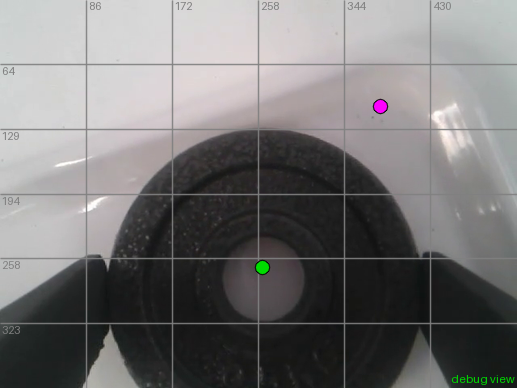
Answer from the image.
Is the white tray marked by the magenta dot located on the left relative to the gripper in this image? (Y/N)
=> N
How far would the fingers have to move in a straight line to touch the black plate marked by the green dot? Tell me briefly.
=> roughly 0.4 inches
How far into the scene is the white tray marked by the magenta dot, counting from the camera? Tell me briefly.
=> 5.5 inches, roughly.
